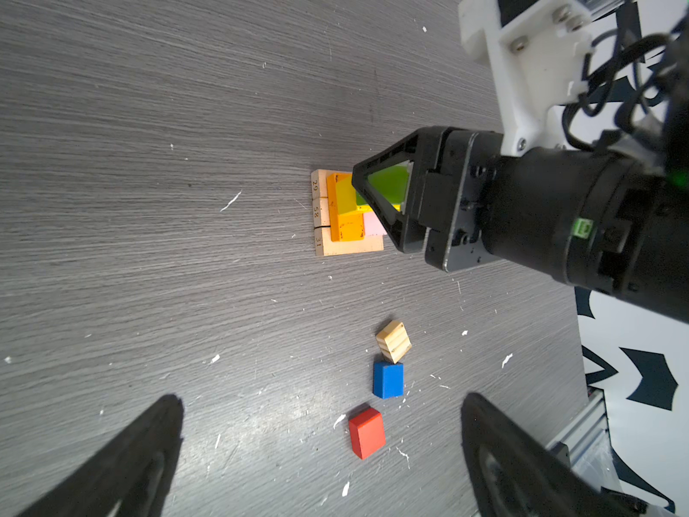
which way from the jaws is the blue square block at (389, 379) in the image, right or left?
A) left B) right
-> B
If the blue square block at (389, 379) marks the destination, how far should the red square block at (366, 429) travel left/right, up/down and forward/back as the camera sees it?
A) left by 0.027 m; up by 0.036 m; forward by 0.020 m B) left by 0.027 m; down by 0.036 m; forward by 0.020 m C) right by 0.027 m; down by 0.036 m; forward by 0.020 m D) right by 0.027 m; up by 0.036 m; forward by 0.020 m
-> D
